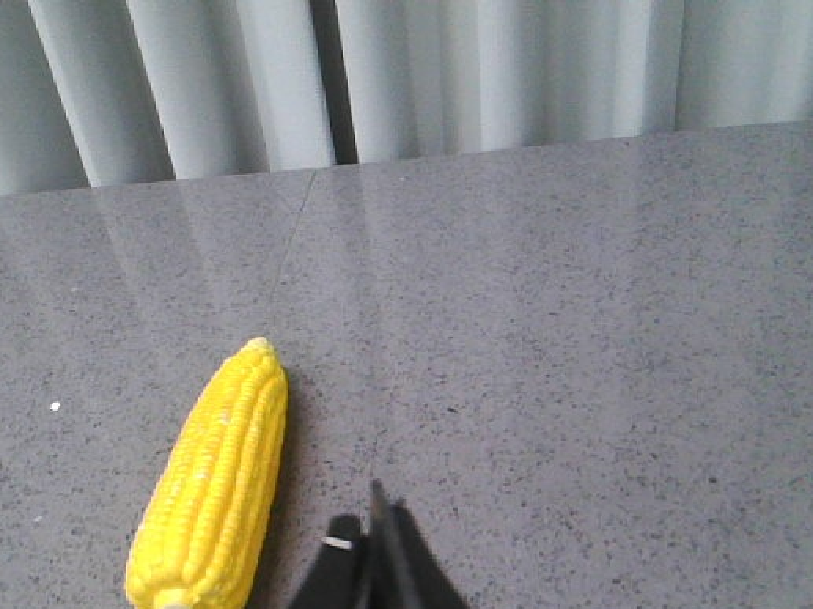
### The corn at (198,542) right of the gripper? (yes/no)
no

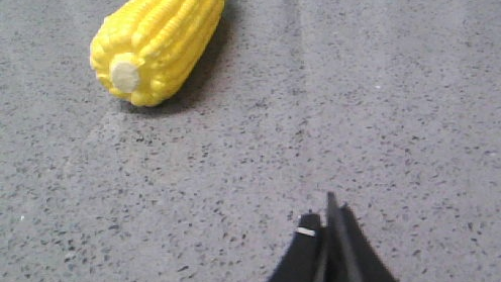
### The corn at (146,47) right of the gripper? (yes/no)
no

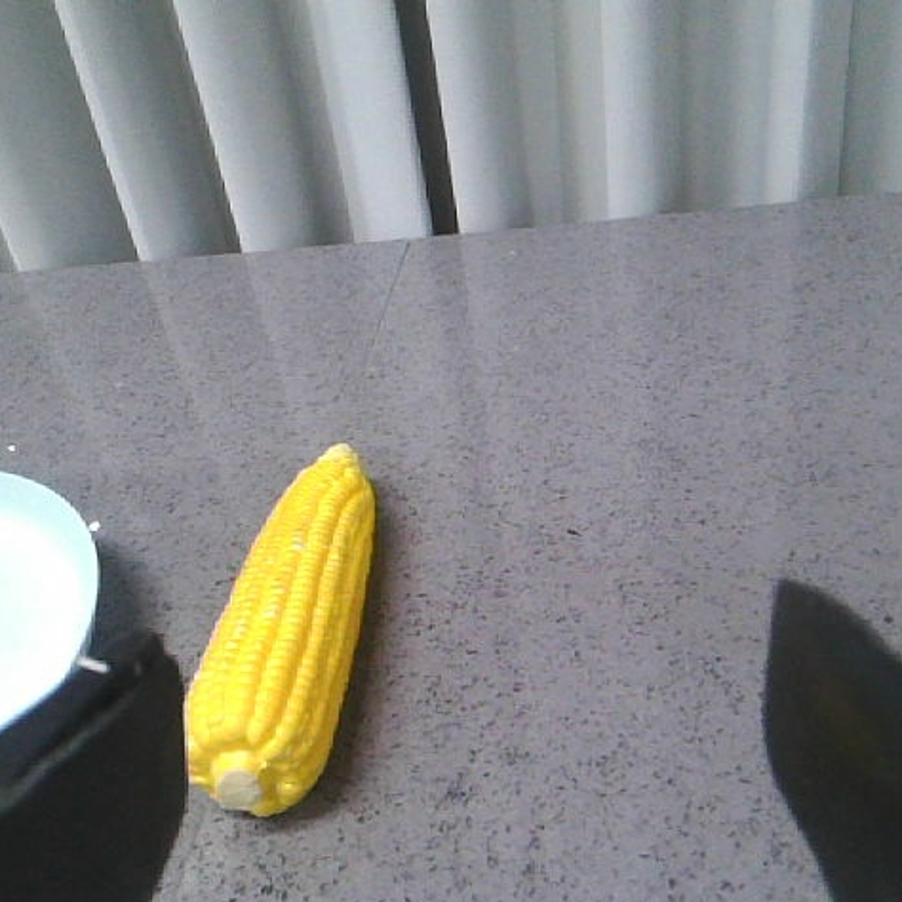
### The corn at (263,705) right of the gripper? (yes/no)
no

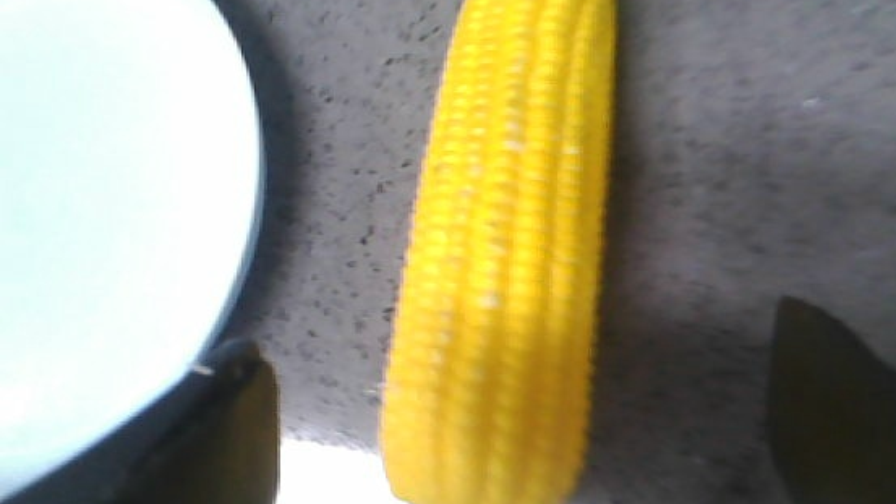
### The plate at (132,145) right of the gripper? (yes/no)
no

